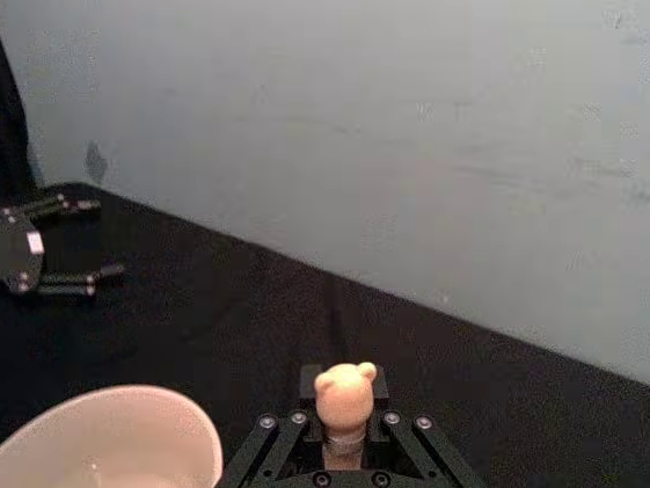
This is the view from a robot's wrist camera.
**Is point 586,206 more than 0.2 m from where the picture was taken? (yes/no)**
Yes

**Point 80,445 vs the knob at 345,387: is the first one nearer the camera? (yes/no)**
No

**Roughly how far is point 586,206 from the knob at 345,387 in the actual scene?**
They're about 0.33 m apart.

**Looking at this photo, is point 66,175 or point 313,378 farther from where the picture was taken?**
Point 66,175 is further away.

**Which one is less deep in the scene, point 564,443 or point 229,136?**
Pretty sure it's point 564,443.

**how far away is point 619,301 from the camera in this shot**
The camera is 0.40 m from point 619,301.

